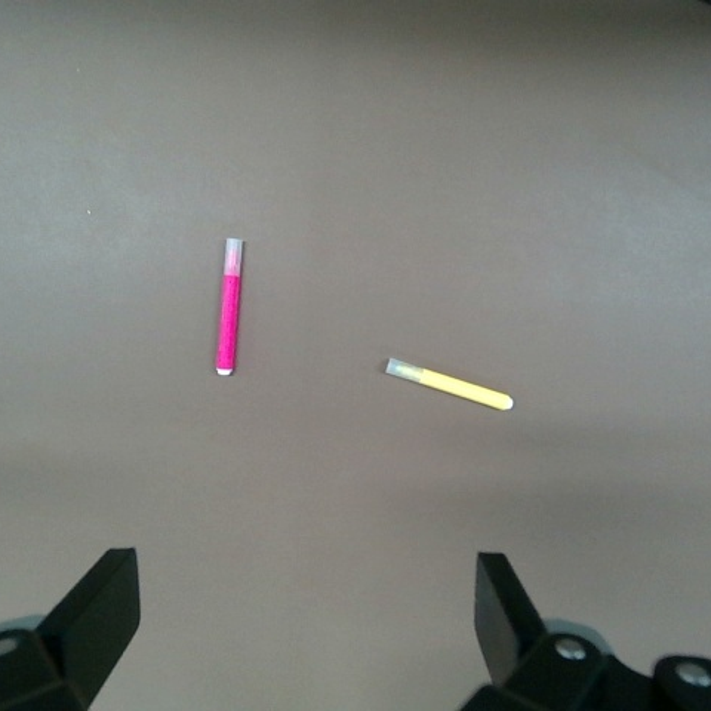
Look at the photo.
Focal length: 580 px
Prompt: Please say whether the yellow pen at column 449, row 385 appears left or right of the magenta pen at column 230, row 307 in the photo.
Response: Right

Prompt: Quick question: up or down in the image to get the gripper closer to the magenta pen at column 230, row 307?
Response: Up

